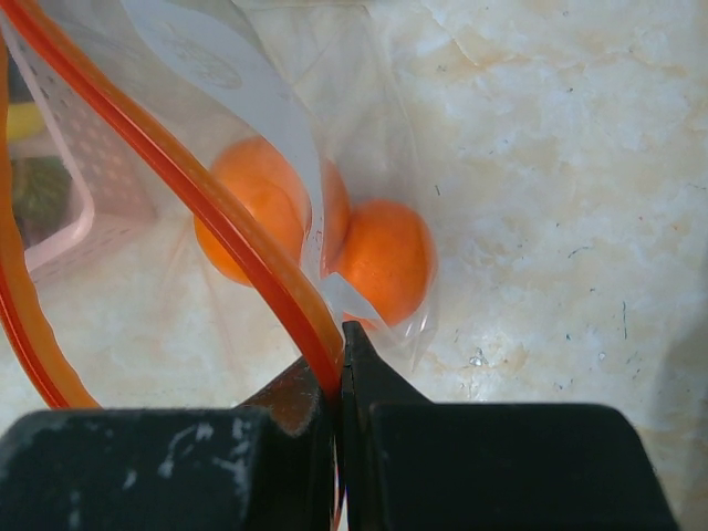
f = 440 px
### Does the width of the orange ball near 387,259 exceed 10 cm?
no

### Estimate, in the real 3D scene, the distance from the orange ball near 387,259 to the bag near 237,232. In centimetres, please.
approximately 15.5 cm

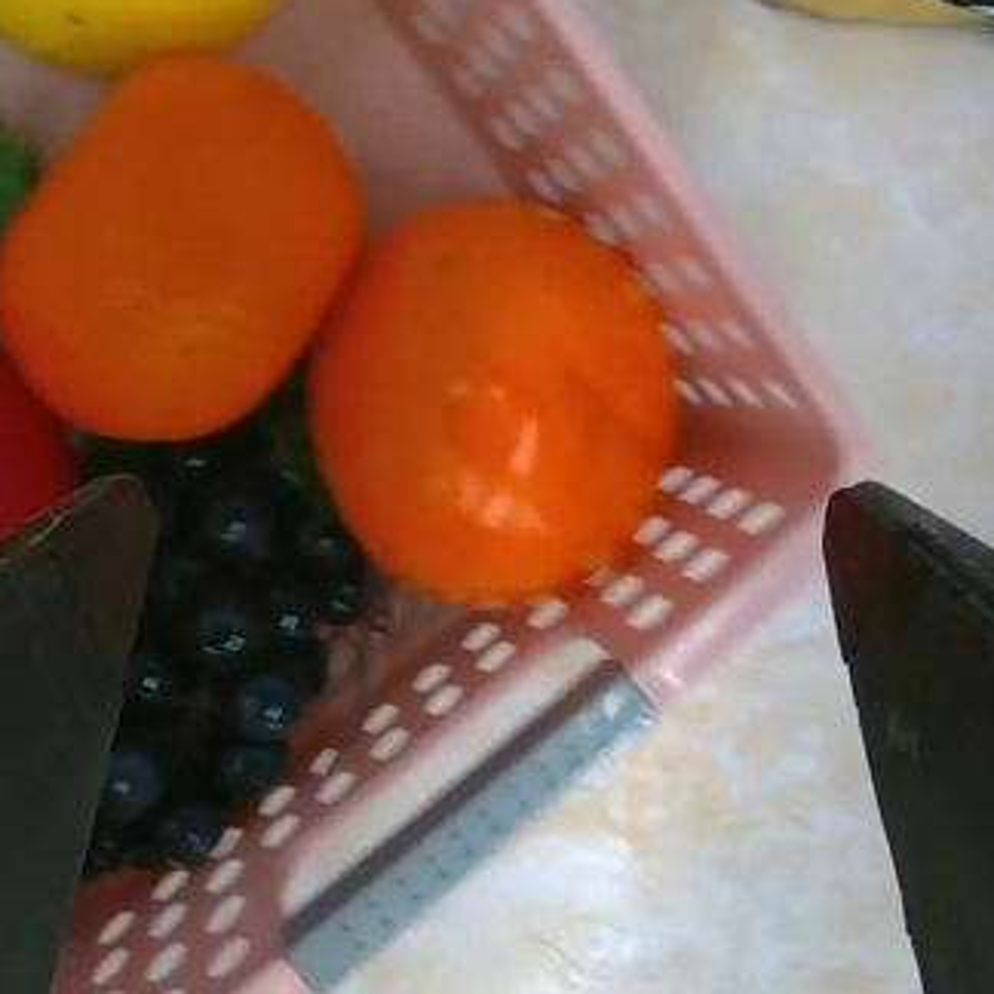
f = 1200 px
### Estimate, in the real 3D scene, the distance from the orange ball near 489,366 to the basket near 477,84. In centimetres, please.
approximately 7.5 cm

